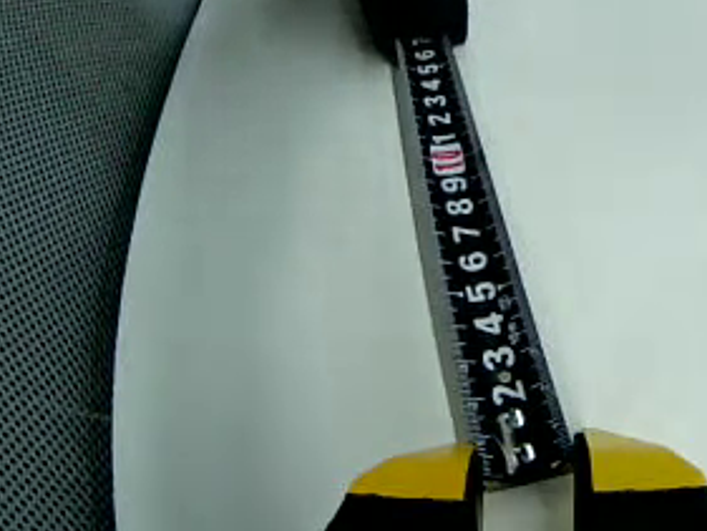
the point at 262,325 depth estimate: 177 mm
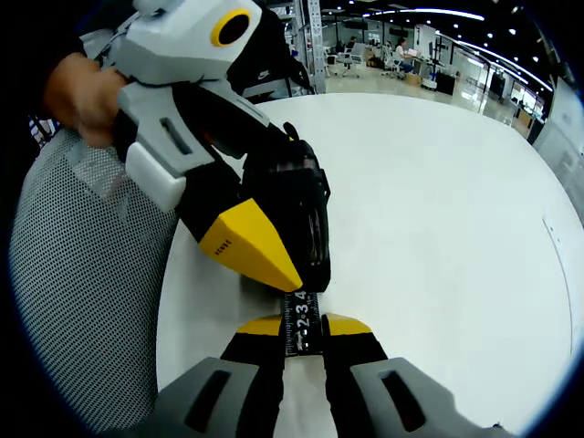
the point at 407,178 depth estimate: 199 mm
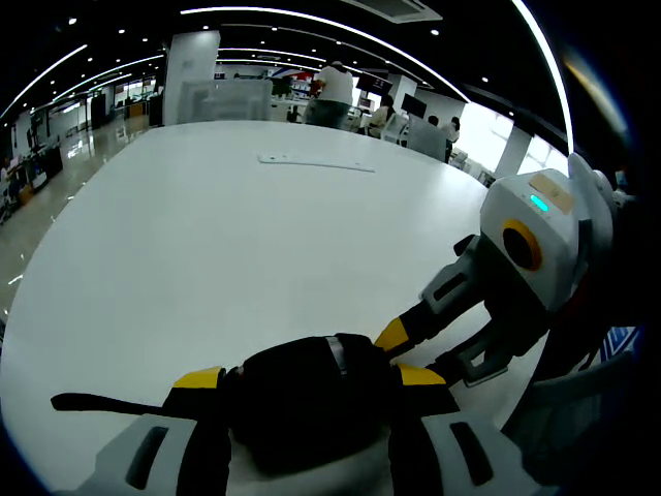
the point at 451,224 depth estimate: 440 mm
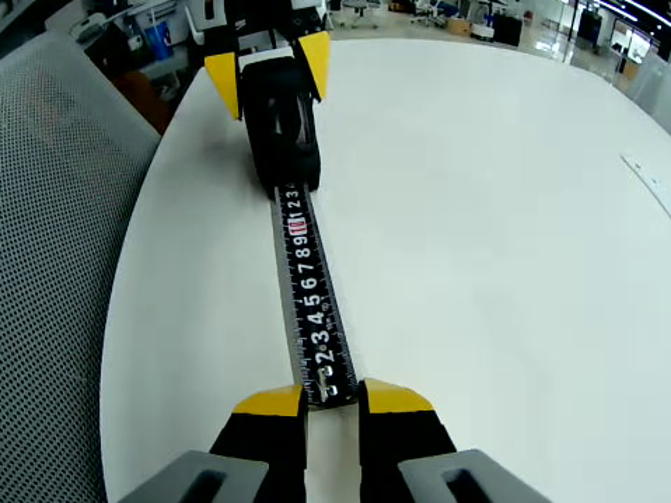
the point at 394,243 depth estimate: 180 mm
